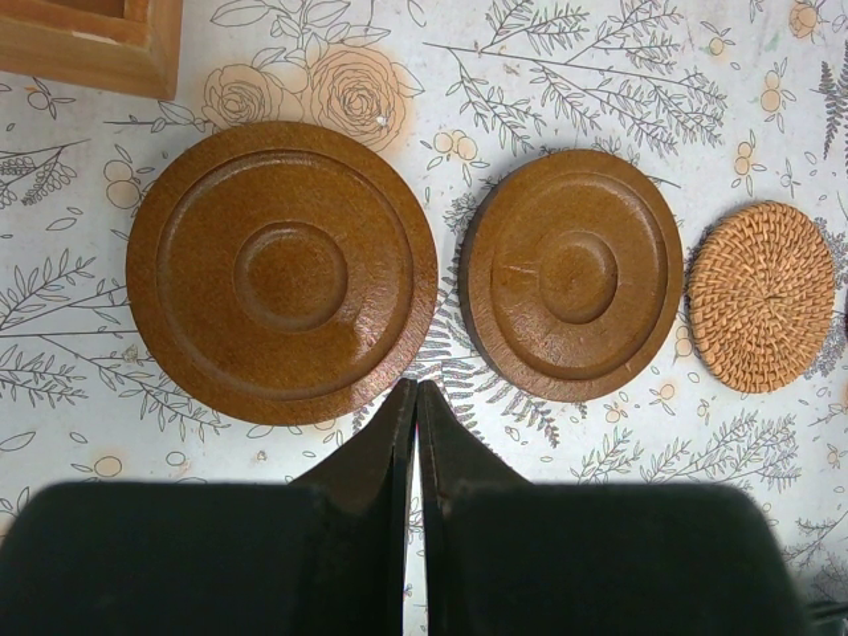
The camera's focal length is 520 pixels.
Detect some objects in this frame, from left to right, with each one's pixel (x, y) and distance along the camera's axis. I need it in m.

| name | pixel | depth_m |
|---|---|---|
| wooden box | [131, 47] | 0.131 |
| round brown wooden plate | [278, 273] | 0.187 |
| round brown wooden plate | [570, 284] | 0.227 |
| round woven rattan coaster | [761, 290] | 0.263 |

